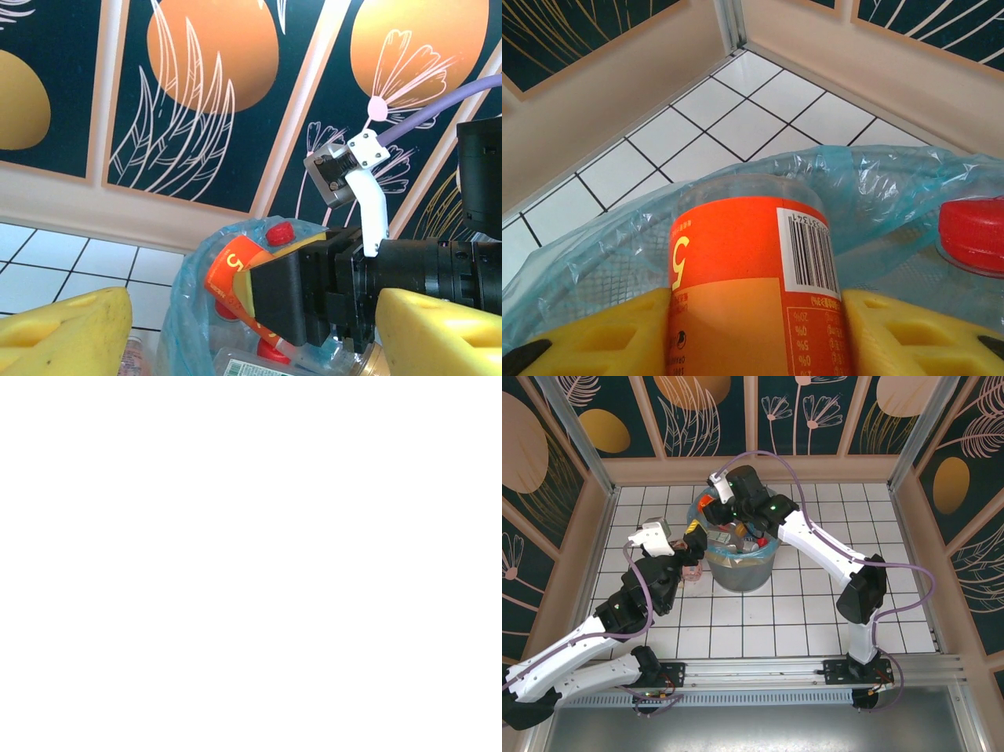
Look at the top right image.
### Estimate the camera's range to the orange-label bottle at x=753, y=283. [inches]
3.0

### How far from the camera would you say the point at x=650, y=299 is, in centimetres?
8.2

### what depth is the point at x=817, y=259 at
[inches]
3.4

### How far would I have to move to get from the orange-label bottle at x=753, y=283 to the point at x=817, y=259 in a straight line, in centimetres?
2.1

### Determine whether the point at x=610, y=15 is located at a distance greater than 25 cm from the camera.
Yes.

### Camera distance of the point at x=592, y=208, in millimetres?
472

